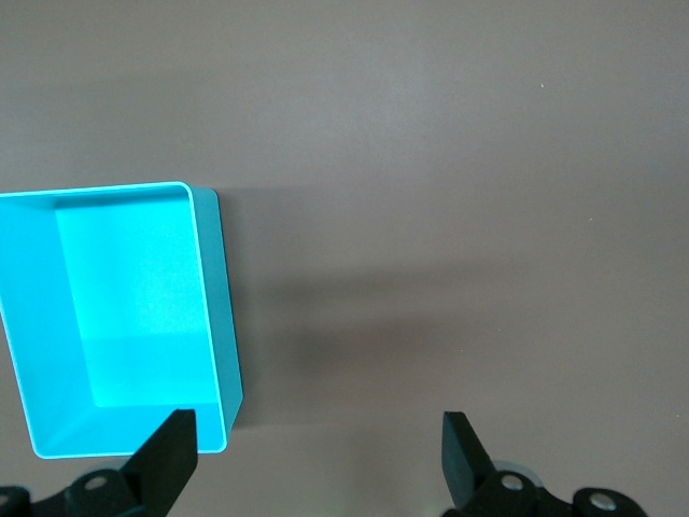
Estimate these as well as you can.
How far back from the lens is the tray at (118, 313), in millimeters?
Roughly 573 millimeters.
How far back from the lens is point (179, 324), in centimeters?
Roughly 57.3 centimeters from the viewpoint.
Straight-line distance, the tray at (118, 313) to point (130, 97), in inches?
They're about 11.3 inches apart.
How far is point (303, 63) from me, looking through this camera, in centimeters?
It's about 50.1 centimeters away.
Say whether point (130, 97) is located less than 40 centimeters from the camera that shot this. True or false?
False.
